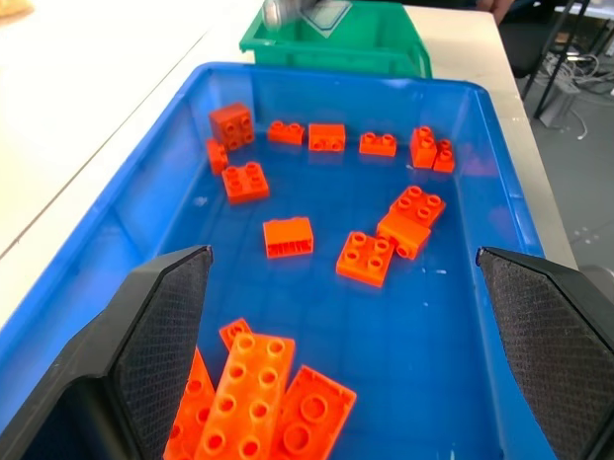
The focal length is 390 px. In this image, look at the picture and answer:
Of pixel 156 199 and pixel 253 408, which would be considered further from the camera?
pixel 156 199

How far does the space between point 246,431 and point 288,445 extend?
0.021m

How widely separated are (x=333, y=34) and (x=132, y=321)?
396 millimetres

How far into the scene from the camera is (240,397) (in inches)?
6.60

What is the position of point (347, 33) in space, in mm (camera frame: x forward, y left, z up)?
(390, -41, 200)

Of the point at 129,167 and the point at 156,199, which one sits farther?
the point at 156,199

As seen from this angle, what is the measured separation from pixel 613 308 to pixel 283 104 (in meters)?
0.295

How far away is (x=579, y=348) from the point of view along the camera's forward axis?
6.4 cm

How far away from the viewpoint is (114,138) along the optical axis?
1.097 ft

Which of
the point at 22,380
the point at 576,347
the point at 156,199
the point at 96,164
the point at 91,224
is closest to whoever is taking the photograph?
the point at 576,347

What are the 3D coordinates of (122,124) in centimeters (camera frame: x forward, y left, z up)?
(34.9, 16.7, 9.5)

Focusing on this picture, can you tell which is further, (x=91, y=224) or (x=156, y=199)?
(x=156, y=199)

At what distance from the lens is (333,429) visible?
170 millimetres

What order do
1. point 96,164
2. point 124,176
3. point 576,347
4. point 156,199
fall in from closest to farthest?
point 576,347, point 124,176, point 156,199, point 96,164

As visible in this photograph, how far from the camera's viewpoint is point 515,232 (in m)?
0.194

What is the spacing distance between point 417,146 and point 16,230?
29.8 centimetres

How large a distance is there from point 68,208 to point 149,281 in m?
0.252

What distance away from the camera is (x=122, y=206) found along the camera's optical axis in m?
0.214

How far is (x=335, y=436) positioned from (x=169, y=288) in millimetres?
125

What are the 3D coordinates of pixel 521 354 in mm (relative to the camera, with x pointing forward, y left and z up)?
(81, -45, -26)

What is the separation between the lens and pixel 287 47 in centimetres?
30.7

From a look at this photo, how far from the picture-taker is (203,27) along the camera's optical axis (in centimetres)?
51.6

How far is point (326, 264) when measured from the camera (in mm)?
245
